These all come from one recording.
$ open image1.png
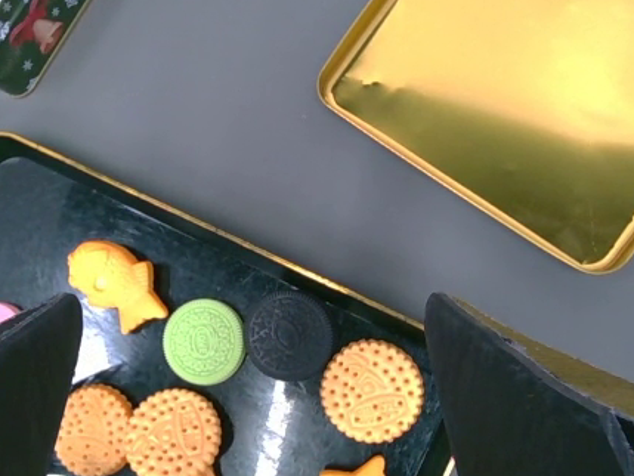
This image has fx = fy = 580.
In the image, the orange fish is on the left.
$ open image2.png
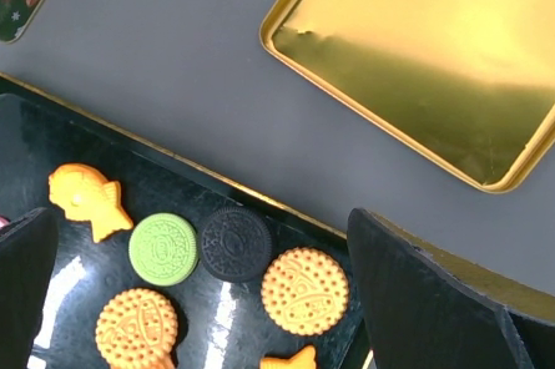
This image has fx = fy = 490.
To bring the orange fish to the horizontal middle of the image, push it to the right.
